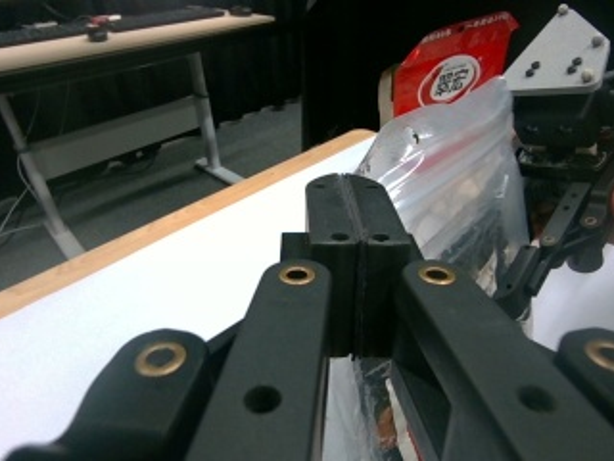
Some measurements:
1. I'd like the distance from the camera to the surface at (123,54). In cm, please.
118.3 centimetres
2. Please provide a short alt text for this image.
A black robotic gripper is positioned in front of a clear plastic bag on a white work surface.
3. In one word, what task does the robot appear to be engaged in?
Bagging
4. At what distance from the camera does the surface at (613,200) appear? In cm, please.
21.8 centimetres
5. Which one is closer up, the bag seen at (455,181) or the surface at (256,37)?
the bag seen at (455,181)
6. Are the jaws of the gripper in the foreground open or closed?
The jaws are closed.
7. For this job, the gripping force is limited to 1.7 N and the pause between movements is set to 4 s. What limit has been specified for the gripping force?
1.7 N
